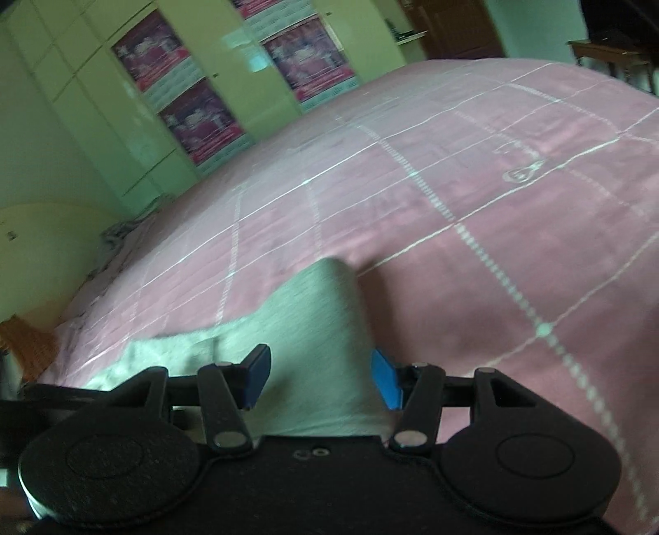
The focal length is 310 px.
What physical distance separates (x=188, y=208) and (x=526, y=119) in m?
1.03

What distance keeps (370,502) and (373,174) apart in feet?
1.45

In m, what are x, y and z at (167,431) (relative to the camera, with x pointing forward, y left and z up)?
(0.054, 0.035, -0.033)

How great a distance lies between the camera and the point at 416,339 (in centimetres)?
21.2

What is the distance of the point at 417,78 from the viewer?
2.498ft

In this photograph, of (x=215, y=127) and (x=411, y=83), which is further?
(x=215, y=127)

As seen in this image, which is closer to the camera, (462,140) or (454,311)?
(454,311)

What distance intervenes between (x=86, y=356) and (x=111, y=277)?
507 millimetres

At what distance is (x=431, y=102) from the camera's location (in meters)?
0.54

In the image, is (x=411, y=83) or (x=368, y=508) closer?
(x=368, y=508)

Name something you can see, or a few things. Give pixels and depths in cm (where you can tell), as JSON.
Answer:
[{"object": "pants", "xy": [317, 329]}, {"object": "bedspread", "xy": [494, 206], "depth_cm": 26.3}]

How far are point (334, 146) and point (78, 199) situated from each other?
1.75 metres

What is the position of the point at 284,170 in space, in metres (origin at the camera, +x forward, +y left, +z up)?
(0.666, 0.097, 0.254)

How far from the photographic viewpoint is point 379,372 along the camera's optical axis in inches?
4.66

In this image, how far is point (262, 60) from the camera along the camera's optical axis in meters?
1.43

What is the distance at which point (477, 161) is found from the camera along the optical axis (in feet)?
1.07

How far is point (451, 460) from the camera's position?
48 millimetres

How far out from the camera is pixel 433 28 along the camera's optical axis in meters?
1.69
